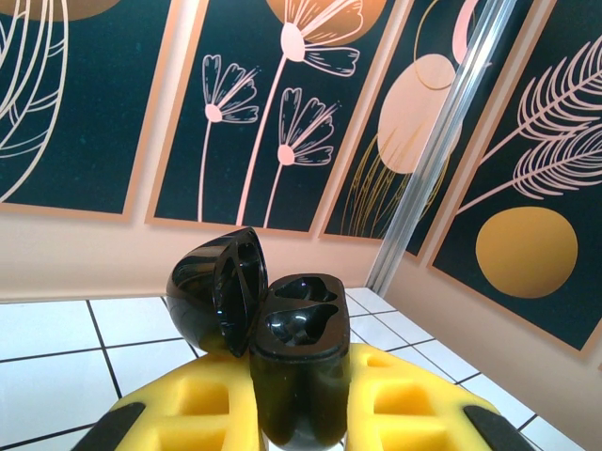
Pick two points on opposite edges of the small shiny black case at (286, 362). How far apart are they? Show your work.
True size ~ 1.9 cm
Edge pixels: (250, 362), (349, 362)
Apparent size = 349 - 250 = 99 px
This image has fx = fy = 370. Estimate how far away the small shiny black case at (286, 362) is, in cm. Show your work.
Depth = focal length * true size / apparent size = 370 * 1.9 / 99 = 7.1 cm
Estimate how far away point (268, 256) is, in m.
0.70
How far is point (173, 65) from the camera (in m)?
0.47
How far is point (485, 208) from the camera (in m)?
0.77
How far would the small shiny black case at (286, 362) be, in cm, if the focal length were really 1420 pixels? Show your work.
Depth = focal length * true size / apparent size = 1420 * 1.9 / 99 = 27.3 cm
